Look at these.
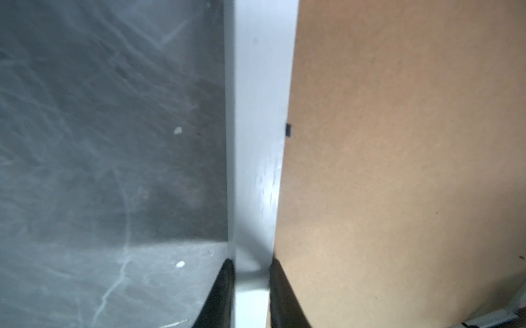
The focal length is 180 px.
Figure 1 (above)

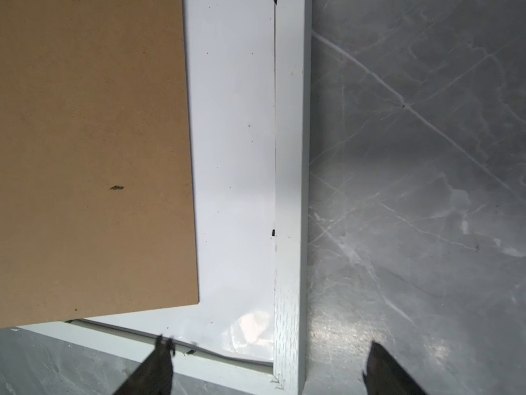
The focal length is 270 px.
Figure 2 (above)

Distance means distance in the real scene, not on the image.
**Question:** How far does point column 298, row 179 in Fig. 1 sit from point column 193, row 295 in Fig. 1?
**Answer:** ~3.9 in

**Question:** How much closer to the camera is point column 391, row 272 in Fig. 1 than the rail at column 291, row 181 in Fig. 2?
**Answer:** 2.2 in

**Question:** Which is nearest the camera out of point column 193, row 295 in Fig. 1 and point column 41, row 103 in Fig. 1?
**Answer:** Point column 41, row 103 in Fig. 1

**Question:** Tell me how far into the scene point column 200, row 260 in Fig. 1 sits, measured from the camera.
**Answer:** ~4.2 in

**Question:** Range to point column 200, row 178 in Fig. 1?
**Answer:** ~3.5 in

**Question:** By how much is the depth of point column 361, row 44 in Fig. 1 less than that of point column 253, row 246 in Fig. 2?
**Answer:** 5.2 in

